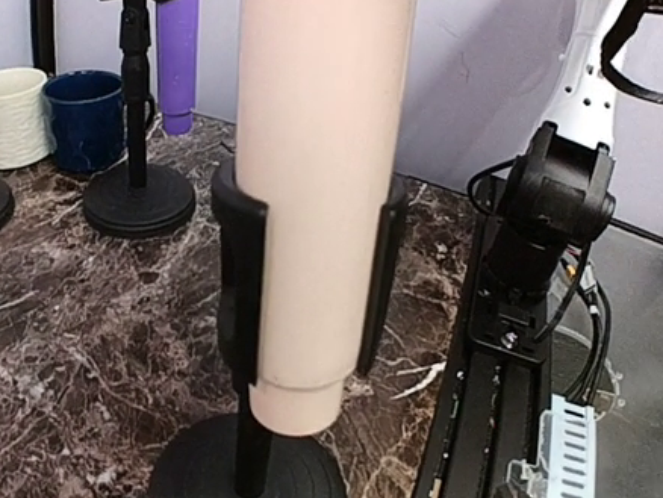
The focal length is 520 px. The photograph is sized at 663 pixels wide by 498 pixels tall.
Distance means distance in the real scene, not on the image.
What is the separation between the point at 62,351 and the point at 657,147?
66.9 cm

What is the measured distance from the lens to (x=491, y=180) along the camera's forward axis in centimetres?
64.2

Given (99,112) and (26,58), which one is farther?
(26,58)

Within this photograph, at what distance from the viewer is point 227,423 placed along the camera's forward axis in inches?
11.68

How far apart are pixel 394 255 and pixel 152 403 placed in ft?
0.835

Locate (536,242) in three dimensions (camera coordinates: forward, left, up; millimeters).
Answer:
(406, -169, 5)

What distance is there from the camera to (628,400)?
1.223 feet

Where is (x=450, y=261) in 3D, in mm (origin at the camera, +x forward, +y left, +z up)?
(486, -113, -11)

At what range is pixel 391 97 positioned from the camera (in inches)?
3.63

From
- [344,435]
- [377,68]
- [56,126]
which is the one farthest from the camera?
[56,126]

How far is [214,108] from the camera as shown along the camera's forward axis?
0.738 metres

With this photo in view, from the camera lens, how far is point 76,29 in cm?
73.4

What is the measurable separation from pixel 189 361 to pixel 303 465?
112 millimetres

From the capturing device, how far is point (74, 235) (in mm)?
421

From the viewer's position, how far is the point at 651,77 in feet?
1.657

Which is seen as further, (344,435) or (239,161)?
(344,435)

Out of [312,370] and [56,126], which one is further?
[56,126]

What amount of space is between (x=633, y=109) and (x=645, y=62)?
0.209 ft

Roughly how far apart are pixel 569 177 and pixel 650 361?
205 mm

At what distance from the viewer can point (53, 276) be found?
0.378 metres

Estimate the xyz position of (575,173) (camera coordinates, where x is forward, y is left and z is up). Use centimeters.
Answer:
(35.8, -18.3, 5.6)

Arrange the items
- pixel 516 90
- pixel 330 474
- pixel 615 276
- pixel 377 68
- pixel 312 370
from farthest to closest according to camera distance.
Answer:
pixel 516 90 → pixel 615 276 → pixel 330 474 → pixel 312 370 → pixel 377 68

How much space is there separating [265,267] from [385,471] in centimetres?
24.5
